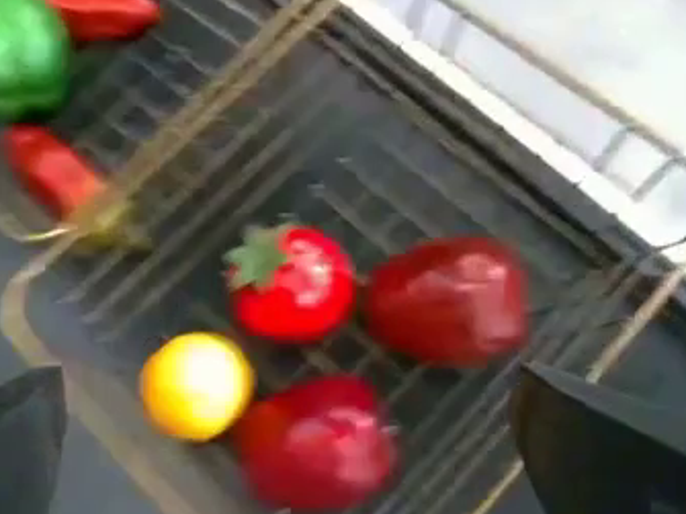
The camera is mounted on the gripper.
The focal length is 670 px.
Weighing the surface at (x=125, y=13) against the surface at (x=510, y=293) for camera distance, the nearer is the surface at (x=510, y=293).
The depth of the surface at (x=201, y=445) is 391 mm.
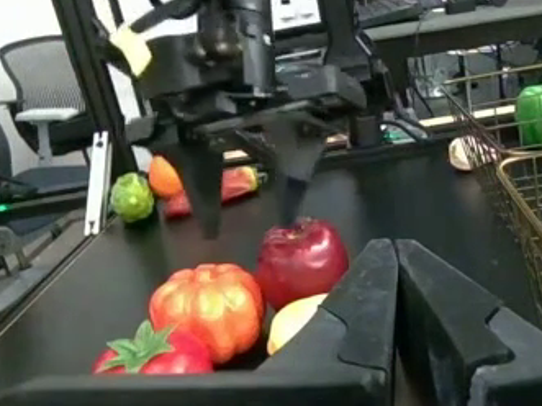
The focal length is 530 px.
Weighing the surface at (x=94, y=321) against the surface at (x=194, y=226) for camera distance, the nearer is the surface at (x=94, y=321).
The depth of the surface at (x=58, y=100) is 3222 mm.
